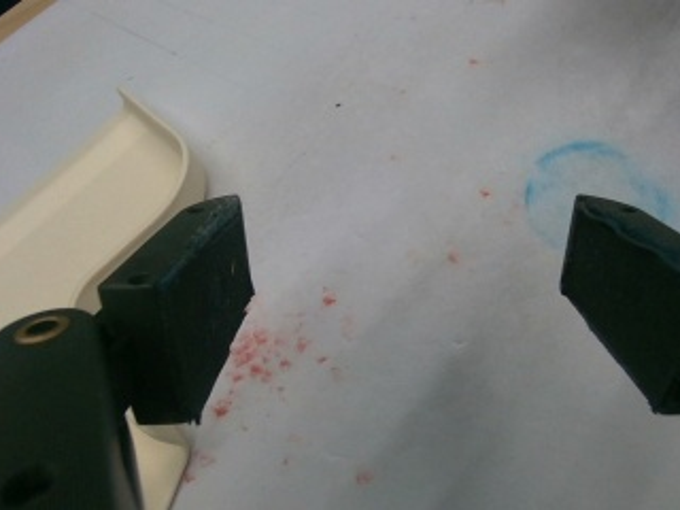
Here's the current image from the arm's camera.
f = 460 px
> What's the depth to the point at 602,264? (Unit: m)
About 0.09 metres.
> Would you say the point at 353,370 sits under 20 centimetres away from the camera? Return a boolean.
True
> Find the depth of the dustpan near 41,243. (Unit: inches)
About 9 inches.
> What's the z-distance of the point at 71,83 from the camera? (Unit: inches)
About 12 inches.
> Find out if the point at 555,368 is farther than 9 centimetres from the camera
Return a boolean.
True
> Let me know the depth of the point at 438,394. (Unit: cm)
About 14 centimetres.
